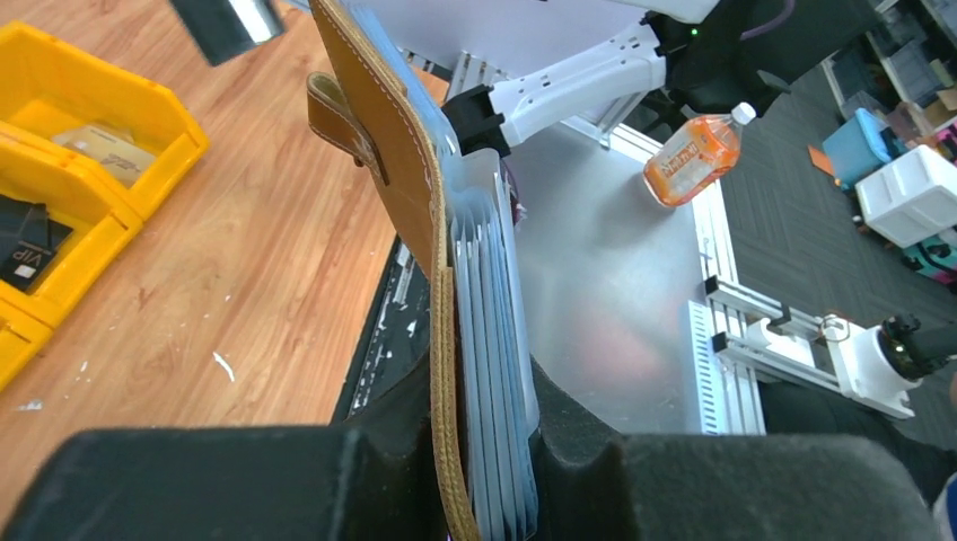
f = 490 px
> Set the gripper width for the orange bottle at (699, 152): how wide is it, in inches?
about 4.1 in
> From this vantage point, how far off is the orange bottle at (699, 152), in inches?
about 31.0 in
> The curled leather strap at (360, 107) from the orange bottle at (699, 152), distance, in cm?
about 78.6 cm
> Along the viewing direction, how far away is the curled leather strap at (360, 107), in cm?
about 11.4 cm
